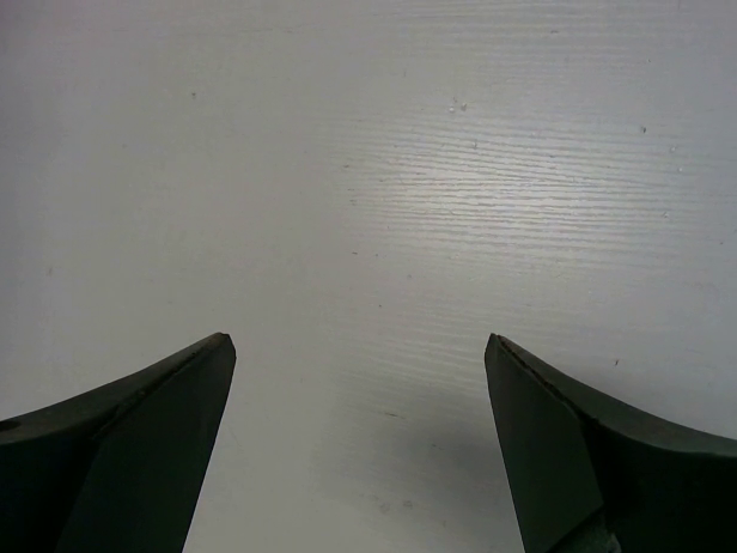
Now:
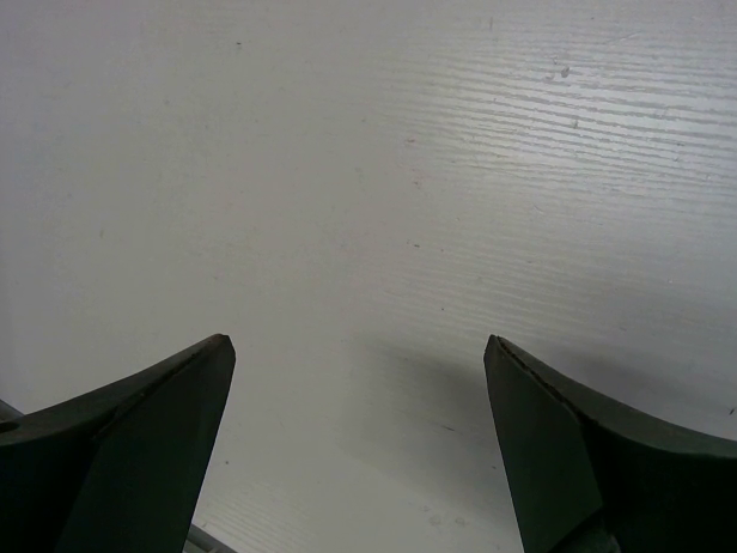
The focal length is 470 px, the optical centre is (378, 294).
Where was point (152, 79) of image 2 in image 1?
[110, 126]
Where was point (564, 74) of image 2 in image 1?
[463, 109]
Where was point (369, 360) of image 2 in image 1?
[316, 361]
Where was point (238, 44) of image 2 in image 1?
[193, 94]
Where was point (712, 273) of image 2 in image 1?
[587, 252]
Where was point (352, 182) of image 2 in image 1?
[296, 204]
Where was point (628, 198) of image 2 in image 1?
[520, 199]
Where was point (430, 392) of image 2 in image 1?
[373, 383]
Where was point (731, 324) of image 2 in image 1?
[607, 291]
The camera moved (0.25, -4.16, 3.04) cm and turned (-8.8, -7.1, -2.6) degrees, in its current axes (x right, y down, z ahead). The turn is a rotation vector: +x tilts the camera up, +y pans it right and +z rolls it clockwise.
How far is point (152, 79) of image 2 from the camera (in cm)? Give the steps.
Same point in image 1: (110, 126)
Lens distortion: small
Without the rotation = (110, 126) rotated by (8.8, 7.1, 2.6) degrees = (176, 41)
Shift in y = 41 - 79 = -38 px
Pixels from centre = 41 - 294 = -253 px
Depth = (focal length × move down - pixels from centre × move ahead) / shift = (470 × (-4.16) - (-253) × 3.04) / (-38) = (-1955.2 - (-769.12)) / (-38) = -1186.08 / (-38) = 31.2 cm
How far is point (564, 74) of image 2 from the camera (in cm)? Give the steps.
Same point in image 1: (463, 109)
Lens distortion: small
Without the rotation = (463, 109) rotated by (8.8, 7.1, 2.6) degrees = (545, 17)
Shift in y = 17 - 74 = -57 px
Pixels from centre = 17 - 294 = -277 px
Depth = (focal length × move down - pixels from centre × move ahead) / shift = (470 × (-4.16) - (-277) × 3.04) / (-57) = (-1955.2 - (-842.08)) / (-57) = -1113.12 / (-57) = 19.5 cm
